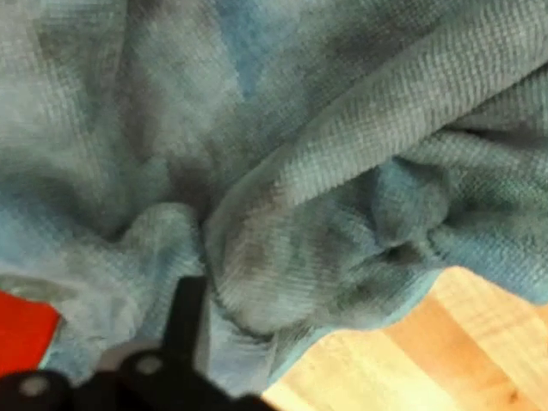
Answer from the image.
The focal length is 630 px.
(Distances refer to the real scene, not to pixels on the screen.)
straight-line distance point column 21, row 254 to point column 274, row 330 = 0.09 metres
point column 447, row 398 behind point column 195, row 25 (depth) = 0.07 metres
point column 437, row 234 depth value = 0.22 metres
